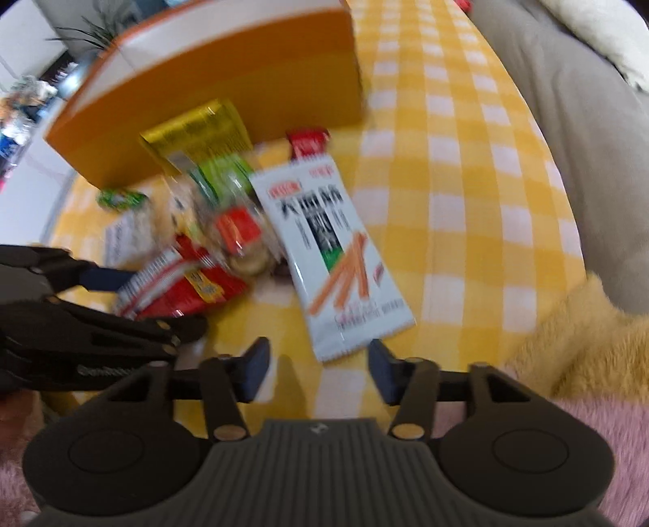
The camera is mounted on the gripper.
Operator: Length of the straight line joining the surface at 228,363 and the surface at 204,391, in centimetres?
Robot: 2.5 centimetres
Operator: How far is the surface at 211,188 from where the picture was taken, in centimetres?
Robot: 19.8 centimetres
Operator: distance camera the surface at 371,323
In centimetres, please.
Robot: 17.4 centimetres
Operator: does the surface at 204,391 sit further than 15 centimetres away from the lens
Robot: no
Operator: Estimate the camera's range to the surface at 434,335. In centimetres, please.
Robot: 17.6 centimetres
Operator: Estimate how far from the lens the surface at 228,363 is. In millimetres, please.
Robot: 99 millimetres
